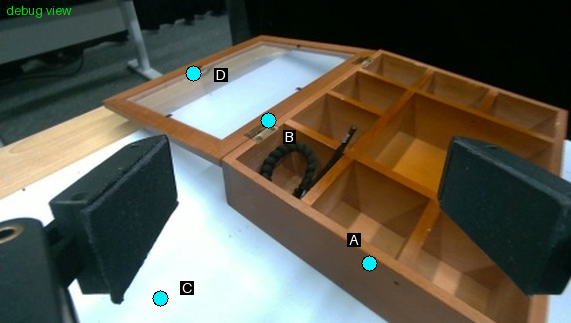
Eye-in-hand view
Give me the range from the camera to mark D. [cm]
Somewhere near 37 centimetres.
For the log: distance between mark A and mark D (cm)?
Straight line: 31 centimetres.
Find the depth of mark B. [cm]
The camera is 25 centimetres from mark B.
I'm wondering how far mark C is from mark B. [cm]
The distance is about 15 centimetres.
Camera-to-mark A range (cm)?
Estimated at 16 centimetres.
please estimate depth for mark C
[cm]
Its depth is about 19 centimetres.
